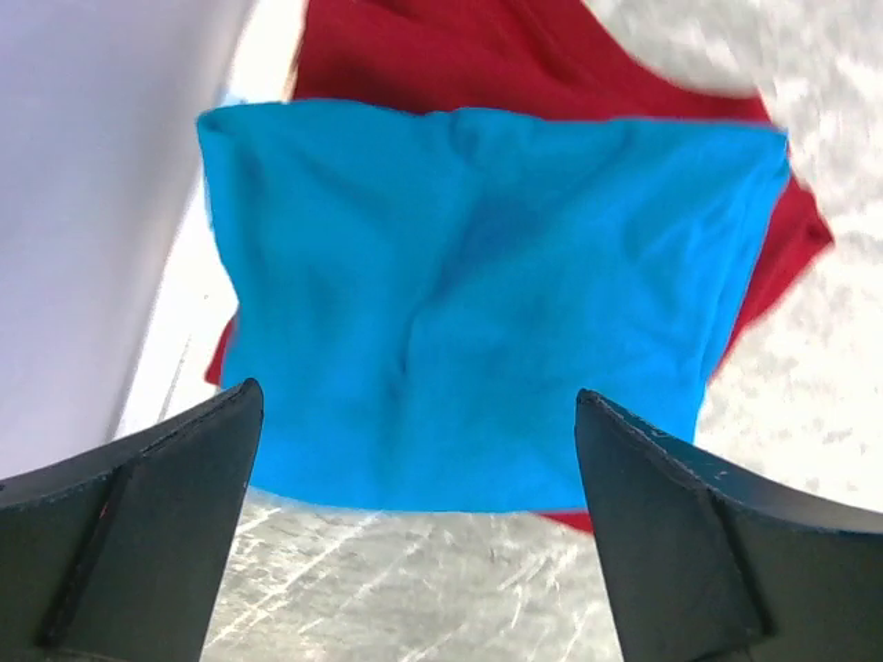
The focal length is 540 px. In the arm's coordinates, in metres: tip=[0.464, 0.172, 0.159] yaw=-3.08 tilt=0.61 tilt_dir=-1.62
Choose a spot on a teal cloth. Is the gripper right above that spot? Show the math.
Teal cloth: pixel (446, 272)
Going straight down, the gripper lands at: (412, 314)
Error right in the image ≈ 0.015 m
Error up in the image ≈ 0.019 m
Image right, in the arm's axes = (cos(yaw), sin(yaw)) = (cos(-3.08), sin(-3.08)) = (-0.998, -0.062)
Image up, in the arm's axes = (-sin(yaw), cos(yaw)) = (0.062, -0.998)
Move = error right × image right + error up × image up = 0.015 × (-0.998, -0.062) + 0.019 × (0.062, -0.998) = (-0.014, -0.020) m
Goal = tip + move = (0.464, 0.172) + (-0.014, -0.020) = (0.450, 0.152) m
Distance to move = √((-0.014)² + (-0.020)²) = 0.024 m
Lined up (within 0.02 m)? 0.024 ≥ 0.02, so no
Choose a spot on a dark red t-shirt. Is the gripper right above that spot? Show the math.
Dark red t-shirt: pixel (541, 58)
Going straight down, the gripper lands at: (412, 314)
Error right in the image ≈ 0.058 m
Error up in the image ≈ 0.112 m
Image right, in the arm's axes = (cos(yaw), sin(yaw)) = (cos(-3.08), sin(-3.08)) = (-0.998, -0.062)
Image up, in the arm's axes = (-sin(yaw), cos(yaw)) = (0.062, -0.998)
Move = error right × image right + error up × image up = 0.058 × (-0.998, -0.062) + 0.112 × (0.062, -0.998) = (-0.051, -0.115) m
Goal = tip + move = (0.464, 0.172) + (-0.051, -0.115) = (0.413, 0.057) m
Distance to move = √((-0.051)² + (-0.115)²) = 0.126 m
Lined up (within 0.02 m)? 0.126 ≥ 0.02, so no
